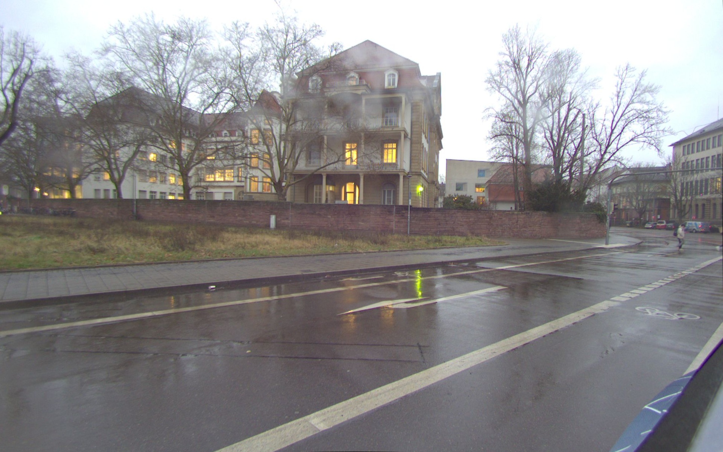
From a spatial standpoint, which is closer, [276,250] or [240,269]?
[240,269]

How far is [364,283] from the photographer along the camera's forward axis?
8977 mm

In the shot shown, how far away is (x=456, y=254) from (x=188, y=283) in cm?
1099

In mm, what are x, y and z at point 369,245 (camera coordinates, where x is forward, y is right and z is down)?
(16774, 572, 1016)

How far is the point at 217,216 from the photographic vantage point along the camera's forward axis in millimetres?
35394

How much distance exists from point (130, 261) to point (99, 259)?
70cm

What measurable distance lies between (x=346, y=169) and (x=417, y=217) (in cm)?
1379

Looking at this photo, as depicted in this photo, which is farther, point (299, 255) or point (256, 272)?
point (299, 255)

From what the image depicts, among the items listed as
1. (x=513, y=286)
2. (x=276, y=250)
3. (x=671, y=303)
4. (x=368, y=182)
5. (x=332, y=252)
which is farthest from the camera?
(x=368, y=182)

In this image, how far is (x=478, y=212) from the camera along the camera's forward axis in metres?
30.7

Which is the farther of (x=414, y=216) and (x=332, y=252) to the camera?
(x=414, y=216)

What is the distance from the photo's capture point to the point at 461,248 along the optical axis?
1822cm

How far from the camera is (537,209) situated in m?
33.8

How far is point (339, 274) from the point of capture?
10.5m

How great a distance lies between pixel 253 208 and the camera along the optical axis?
1337 inches

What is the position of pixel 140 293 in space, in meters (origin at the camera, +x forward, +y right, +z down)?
(7.37, -4.27, 1.37)

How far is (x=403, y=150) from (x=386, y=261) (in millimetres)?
29264

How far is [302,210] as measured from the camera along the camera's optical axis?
107 ft

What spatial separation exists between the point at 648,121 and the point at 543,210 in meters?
10.5

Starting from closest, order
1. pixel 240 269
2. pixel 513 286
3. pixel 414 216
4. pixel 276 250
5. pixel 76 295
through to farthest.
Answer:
pixel 76 295 < pixel 513 286 < pixel 240 269 < pixel 276 250 < pixel 414 216

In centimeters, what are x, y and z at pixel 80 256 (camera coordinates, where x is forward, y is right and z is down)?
(993, -733, 89)

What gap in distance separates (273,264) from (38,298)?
541 centimetres

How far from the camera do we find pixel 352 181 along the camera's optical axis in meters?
44.8
